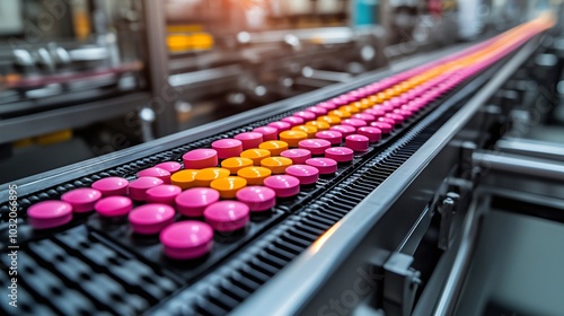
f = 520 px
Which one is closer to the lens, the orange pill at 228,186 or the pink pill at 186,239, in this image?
pink pill
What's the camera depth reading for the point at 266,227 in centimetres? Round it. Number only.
14
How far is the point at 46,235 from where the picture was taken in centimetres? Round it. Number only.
13
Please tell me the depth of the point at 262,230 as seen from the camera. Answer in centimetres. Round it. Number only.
13
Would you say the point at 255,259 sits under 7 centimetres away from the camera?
No.
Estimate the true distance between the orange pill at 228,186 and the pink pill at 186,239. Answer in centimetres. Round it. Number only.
3
